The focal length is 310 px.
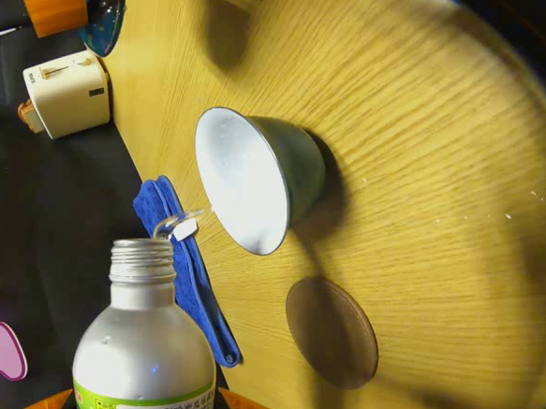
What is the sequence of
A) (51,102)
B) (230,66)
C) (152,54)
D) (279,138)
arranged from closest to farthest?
(279,138), (230,66), (152,54), (51,102)

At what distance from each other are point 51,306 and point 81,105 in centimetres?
42.5

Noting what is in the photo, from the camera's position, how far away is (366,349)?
0.558ft

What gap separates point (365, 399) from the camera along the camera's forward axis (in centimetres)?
17.7

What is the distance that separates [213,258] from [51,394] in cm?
33.4

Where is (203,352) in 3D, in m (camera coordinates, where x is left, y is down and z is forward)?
(0.023, 0.064, 0.099)

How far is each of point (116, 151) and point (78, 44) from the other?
0.283 metres

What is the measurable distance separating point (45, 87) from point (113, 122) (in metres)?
0.196

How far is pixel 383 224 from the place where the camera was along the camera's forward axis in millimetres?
149

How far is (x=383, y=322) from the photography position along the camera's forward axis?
160 mm

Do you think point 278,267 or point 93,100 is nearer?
point 278,267

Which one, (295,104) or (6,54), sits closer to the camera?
(295,104)

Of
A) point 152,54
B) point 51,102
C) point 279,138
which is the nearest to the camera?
point 279,138

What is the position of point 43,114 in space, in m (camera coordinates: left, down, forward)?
(0.385, -0.215, 0.410)

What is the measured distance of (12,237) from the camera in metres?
0.340

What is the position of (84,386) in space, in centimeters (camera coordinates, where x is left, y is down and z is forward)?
(6.1, 7.3, 7.1)

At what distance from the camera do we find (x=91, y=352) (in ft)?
0.256

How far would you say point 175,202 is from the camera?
0.398m

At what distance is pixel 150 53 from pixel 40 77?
28.5 cm

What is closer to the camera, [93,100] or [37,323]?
[37,323]

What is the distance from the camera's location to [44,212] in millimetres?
396

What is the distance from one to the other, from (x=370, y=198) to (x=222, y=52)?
15.1cm

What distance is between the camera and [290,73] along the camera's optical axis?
0.162 m
